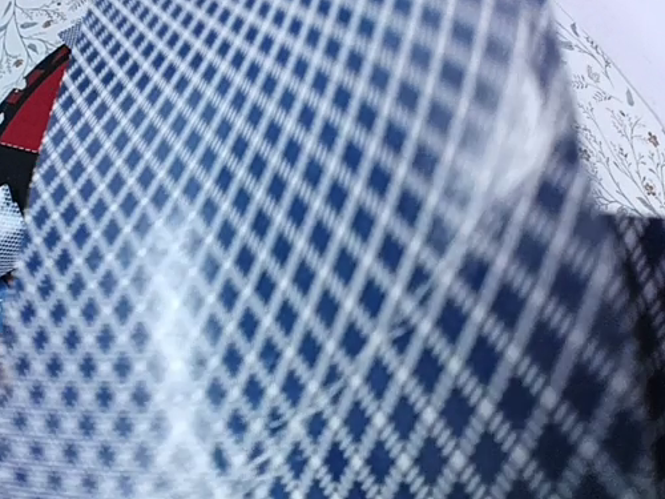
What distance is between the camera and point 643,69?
42.0 centimetres

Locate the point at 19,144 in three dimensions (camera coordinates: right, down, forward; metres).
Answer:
(-0.268, -0.090, 0.317)

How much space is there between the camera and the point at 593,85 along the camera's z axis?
429mm

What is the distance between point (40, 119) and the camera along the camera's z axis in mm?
327

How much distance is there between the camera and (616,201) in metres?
0.380

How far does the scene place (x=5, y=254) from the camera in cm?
27.7

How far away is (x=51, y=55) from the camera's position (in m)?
0.351

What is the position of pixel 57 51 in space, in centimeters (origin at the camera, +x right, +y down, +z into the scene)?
(-26.4, -19.2, 35.3)

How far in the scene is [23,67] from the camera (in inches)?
13.62

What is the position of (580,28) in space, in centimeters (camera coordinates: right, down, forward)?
(31.3, -27.3, 46.3)

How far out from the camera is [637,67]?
0.425m

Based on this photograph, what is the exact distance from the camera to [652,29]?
0.382 m

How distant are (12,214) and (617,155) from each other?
22.01 inches
